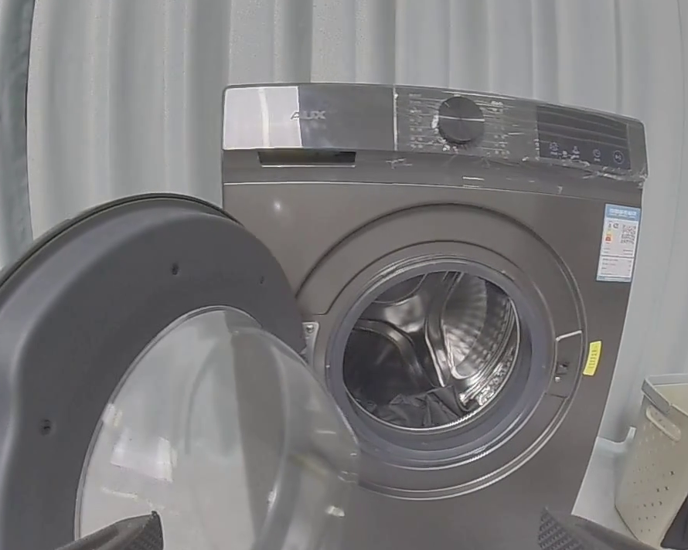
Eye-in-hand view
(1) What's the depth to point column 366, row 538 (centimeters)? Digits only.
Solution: 60.2
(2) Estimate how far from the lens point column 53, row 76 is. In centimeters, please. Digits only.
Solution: 82.3
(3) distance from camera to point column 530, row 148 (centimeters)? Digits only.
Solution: 48.7
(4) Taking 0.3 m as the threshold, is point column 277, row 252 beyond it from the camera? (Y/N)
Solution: Y
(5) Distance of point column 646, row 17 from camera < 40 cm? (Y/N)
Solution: N
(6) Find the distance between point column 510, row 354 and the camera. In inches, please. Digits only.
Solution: 24.9
